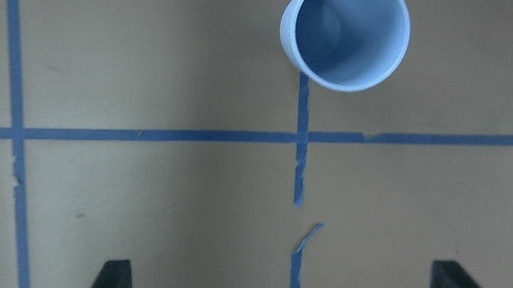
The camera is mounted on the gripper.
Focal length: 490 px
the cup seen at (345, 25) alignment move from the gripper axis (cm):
7 right, then 9 up
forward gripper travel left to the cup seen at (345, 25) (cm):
26
